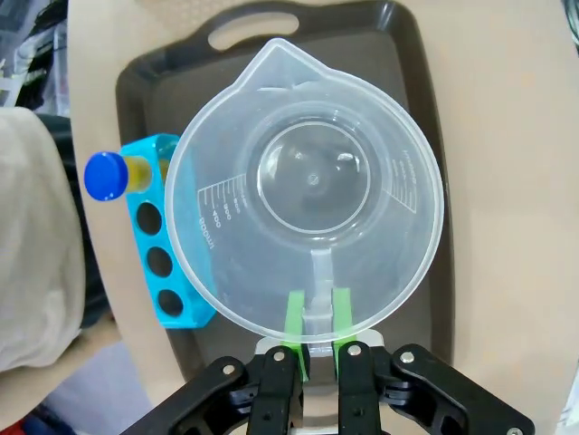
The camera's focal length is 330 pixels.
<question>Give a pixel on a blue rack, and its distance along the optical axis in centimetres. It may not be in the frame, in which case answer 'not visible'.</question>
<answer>(156,263), 26.9 centimetres</answer>
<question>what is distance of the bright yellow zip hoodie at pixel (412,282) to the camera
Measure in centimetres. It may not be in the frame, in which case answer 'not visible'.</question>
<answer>not visible</answer>
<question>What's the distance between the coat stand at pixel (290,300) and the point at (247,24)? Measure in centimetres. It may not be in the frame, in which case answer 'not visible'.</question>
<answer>not visible</answer>
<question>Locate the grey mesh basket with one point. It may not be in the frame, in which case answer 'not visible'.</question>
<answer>not visible</answer>
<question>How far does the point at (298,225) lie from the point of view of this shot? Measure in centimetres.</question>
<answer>21.8</answer>
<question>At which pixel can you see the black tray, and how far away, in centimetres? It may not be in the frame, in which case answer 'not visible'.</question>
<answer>(425,82), 24.2 centimetres</answer>
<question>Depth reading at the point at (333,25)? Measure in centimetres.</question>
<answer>25.8</answer>
